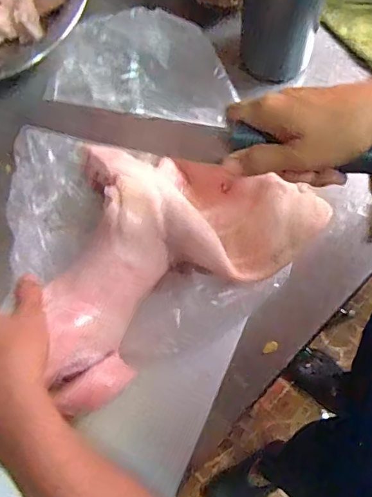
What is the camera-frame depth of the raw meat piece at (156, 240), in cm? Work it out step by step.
Opposite edges: (56, 407), (326, 201)
True size across the view ~ 29.6 cm
Size in pixels = sqrt((326 - 56)**2 + (407 - 201)**2) = 340 px
Focal length ~ 460 px
Distance = focal length * true size / size in pixels = 460 * 29.6 / 340 = 40.0 cm
